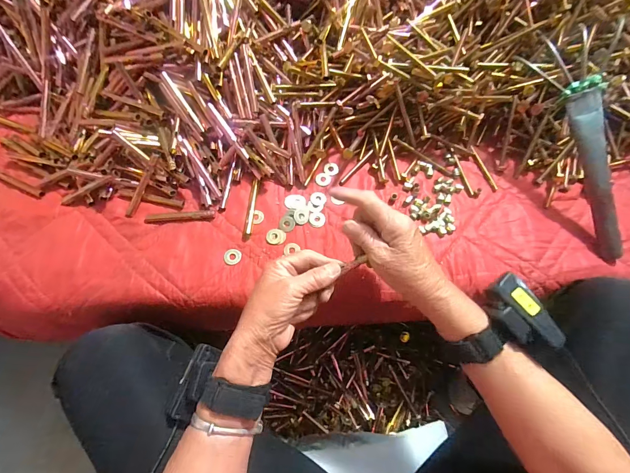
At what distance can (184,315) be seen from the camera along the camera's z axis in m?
0.39

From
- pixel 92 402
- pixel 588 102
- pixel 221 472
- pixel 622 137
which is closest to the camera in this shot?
pixel 221 472

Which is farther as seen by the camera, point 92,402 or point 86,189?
point 86,189

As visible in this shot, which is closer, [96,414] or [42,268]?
[96,414]

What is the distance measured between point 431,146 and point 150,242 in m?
0.43

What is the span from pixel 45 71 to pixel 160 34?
0.19m

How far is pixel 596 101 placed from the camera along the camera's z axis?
0.39m

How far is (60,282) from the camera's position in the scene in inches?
15.27

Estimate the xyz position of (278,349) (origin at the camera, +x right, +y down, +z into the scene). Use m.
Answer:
(-0.036, 0.111, 0.315)

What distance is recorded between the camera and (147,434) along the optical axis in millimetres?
329

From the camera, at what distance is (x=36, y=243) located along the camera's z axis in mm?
410

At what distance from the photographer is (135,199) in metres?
0.43

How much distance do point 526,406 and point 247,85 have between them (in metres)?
0.48

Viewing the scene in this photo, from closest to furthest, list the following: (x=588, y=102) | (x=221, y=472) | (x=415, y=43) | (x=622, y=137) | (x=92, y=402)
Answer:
(x=221, y=472) < (x=92, y=402) < (x=588, y=102) < (x=415, y=43) < (x=622, y=137)

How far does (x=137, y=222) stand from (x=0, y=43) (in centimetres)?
34.2

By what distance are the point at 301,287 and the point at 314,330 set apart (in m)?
0.35

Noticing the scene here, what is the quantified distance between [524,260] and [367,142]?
27.2 cm

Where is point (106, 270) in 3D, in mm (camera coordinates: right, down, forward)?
(-259, 42, 395)

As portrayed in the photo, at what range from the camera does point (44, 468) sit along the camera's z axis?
2.394 ft

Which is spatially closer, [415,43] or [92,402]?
[92,402]

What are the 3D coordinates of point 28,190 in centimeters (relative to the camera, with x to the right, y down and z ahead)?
(-38.9, -6.2, 43.2)

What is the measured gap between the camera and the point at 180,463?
272mm

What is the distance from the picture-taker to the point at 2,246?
15.96 inches
